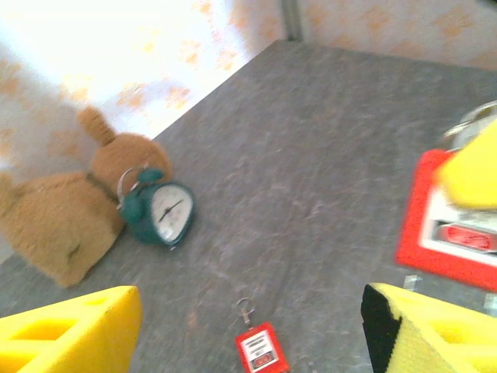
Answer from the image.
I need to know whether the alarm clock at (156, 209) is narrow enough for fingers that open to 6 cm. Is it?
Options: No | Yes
No
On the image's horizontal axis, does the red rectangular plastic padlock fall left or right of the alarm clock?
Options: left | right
right
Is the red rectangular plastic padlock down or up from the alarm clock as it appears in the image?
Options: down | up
down
